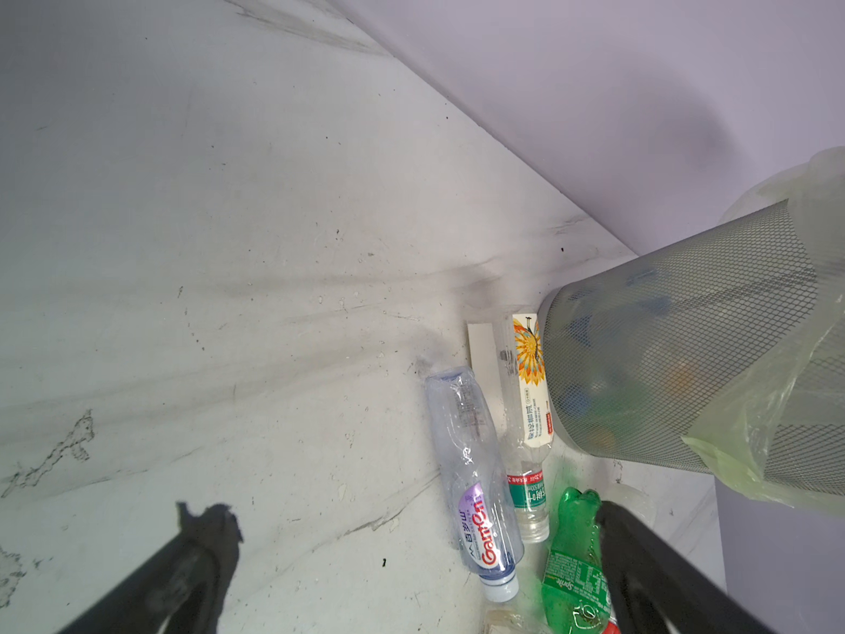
**Ranking the objects by how close they appear to the image's bottom edge, closest first, does the sunflower-labelled bottle @ (518, 370) rank above the green bottle @ (576, 598)?**
no

**If someone viewed this photo upside down, would the green bottle @ (576, 598) look higher than the sunflower-labelled bottle @ (518, 370) to them?**
yes

